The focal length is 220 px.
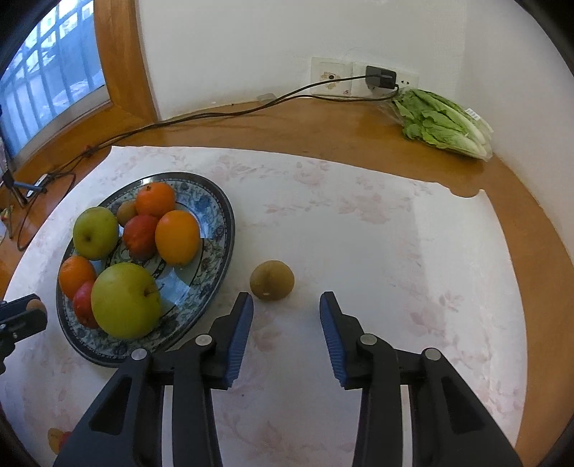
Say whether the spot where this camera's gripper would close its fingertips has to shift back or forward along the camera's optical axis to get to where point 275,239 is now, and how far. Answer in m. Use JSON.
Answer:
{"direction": "forward", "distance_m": 0.030}

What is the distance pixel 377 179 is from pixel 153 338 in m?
0.230

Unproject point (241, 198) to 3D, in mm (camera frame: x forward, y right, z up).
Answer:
(189, -41, 37)

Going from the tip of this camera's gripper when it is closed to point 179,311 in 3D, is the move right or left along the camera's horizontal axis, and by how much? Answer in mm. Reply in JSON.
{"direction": "left", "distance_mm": 66}

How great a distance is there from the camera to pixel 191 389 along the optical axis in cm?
5.1

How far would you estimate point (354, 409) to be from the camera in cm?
8.9

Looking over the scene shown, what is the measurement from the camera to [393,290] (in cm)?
13.1

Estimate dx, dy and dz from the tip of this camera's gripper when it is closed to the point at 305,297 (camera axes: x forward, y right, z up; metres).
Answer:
(0.003, 0.010, 0.002)

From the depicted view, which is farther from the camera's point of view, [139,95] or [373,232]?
[139,95]

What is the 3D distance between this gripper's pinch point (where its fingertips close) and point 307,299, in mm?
12

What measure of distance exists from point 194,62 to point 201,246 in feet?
1.291

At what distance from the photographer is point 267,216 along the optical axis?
174 mm

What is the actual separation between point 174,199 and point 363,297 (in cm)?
16.1

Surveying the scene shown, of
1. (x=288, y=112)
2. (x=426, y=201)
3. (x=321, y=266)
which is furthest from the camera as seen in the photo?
(x=288, y=112)

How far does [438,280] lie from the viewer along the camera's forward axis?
13.2cm

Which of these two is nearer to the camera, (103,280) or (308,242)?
(103,280)

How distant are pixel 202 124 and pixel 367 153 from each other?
0.906ft

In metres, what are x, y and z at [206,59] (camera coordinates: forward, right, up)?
(0.295, -0.155, 0.348)

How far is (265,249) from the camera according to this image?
0.155 metres

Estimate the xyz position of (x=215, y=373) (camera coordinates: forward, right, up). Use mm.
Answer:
(63, -25, -44)

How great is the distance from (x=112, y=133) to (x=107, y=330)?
1.556 feet

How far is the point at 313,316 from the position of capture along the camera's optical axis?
4.90 inches

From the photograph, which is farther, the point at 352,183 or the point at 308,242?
the point at 352,183

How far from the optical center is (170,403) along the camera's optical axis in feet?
0.294

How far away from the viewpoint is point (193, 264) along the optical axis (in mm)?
141

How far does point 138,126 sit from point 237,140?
0.282 m

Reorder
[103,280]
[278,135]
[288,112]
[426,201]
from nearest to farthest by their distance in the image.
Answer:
[103,280] → [426,201] → [278,135] → [288,112]
